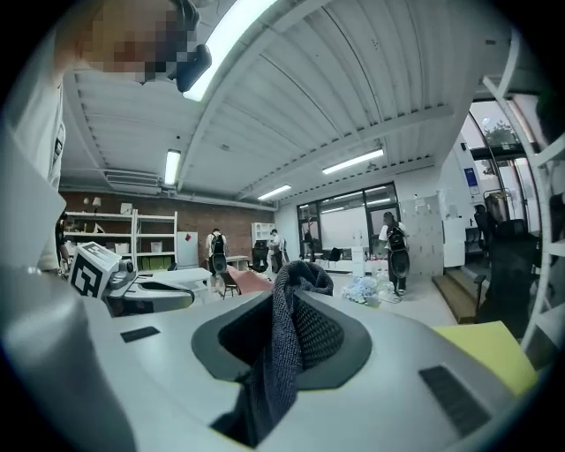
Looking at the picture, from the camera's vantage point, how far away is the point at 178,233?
9.255ft

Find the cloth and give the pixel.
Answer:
[283, 343]

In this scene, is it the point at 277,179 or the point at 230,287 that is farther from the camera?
the point at 277,179

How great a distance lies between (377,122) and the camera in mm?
1567

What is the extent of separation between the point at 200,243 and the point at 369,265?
499.3 centimetres

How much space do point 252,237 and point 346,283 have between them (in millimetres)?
3451

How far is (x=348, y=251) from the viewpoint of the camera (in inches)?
159.15

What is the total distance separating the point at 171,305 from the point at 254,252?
357.5 centimetres

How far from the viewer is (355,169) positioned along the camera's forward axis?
318.4 cm

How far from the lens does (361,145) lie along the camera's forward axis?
220.0cm

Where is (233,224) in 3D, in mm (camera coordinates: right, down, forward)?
(-1751, -44, 4564)

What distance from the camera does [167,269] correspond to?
2572 millimetres

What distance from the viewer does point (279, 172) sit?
10.144 ft

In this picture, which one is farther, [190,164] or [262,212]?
[262,212]

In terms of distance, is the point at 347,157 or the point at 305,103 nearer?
the point at 305,103

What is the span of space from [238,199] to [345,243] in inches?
151.40

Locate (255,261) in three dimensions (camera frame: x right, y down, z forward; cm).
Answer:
(-76.2, 99.1, 359.3)

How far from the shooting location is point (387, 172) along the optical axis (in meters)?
3.02
